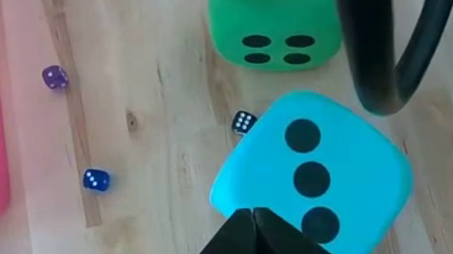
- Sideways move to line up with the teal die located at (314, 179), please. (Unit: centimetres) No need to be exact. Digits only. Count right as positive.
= 3
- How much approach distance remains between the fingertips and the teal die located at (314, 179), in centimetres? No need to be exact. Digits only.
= 7
